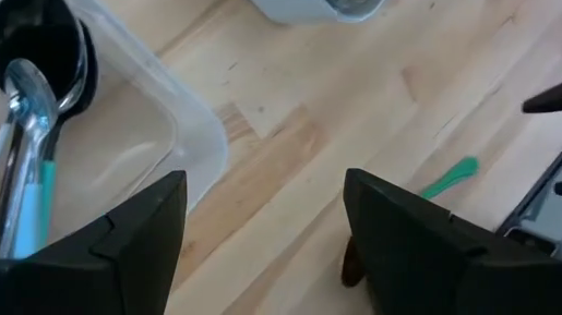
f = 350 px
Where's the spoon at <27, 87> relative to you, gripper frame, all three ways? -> 12.0 centimeters to the left, then 0.9 centimeters up, then 8.4 centimeters forward
